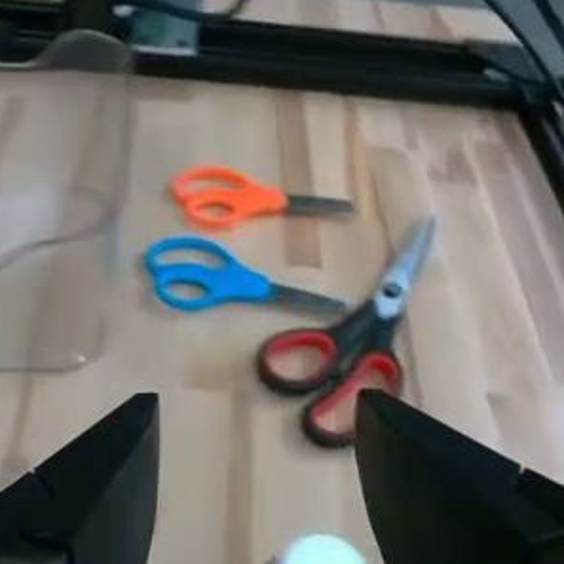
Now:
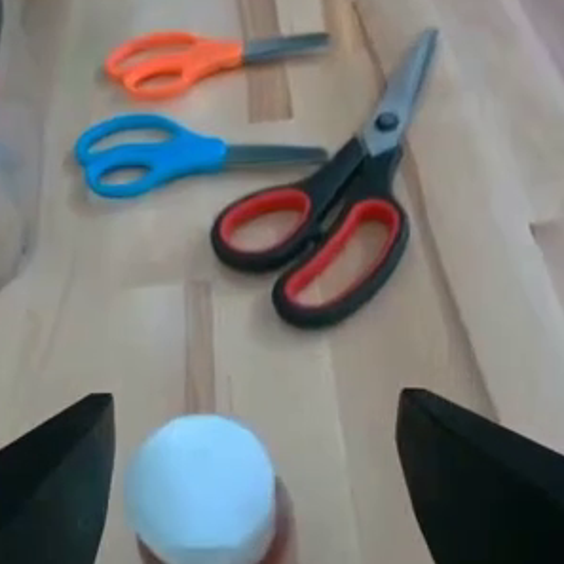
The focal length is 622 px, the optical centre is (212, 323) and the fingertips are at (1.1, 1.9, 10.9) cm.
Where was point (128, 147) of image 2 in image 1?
[190, 266]
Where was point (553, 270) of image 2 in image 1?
[502, 433]
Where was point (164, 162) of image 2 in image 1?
[219, 286]
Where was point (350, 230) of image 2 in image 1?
[361, 375]
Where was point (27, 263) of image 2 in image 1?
[102, 350]
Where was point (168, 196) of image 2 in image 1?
[219, 314]
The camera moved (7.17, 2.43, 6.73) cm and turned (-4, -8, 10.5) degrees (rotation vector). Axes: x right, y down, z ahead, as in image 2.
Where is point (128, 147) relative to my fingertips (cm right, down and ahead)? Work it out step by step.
Match in image 1: (190, 266)
Lens distortion: small
With the camera's turn undone = (190, 266) rotated by (4, 8, -10.5) degrees = (263, 219)
Shift in x = 263 − 128 = 135 px
Pixels from centre = 263 − 212 = 51 px
Depth = (focal length × move right − pixels from centre × move ahead) / shift = (622 × 7.17 − 51 × 6.73) / 135 = (4459.74 − 343.23) / 135 = 4116.51 / 135 = 30.5 cm
Right of the camera = (x − centre x) × depth / focal length = (128 − 212) × 30.5 / 622 = -4.1 cm
Down from the camera = (y − centre y) × depth / focal length = (147 − 323) × 30.5 / 622 = -8.6 cm
From the fingertips = (right, down, depth) − fingertips = (-4.1, -8.6, 30.5) − (1.1, 1.9, 10.9) = (-5.2, -10.5, 19.6) cm
Is that point where the fingertips would close? no
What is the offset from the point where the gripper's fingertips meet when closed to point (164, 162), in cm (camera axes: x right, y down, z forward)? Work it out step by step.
Match in image 1: (219, 286)
Lens distortion: small
With the camera's turn undone = (219, 286) rotated by (4, 8, -10.5) degrees = (295, 233)
Shift in x = 295 − 164 = 131 px
Pixels from centre = 295 − 212 = 83 px
Depth = (focal length × move right − pixels from centre × move ahead) / shift = (622 × 7.17 − 83 × 6.73) / 131 = (4459.74 − 558.59) / 131 = 3901.15 / 131 = 29.8 cm
Right of the camera = (x − centre x) × depth / focal length = (164 − 212) × 29.8 / 622 = -2.3 cm
Down from the camera = (y − centre y) × depth / focal length = (162 − 323) × 29.8 / 622 = -7.7 cm
From the fingertips = (right, down, depth) − fingertips = (-2.3, -7.7, 29.8) − (1.1, 1.9, 10.9) = (-3.4, -9.6, 18.9) cm
Is that point where the fingertips would close? no
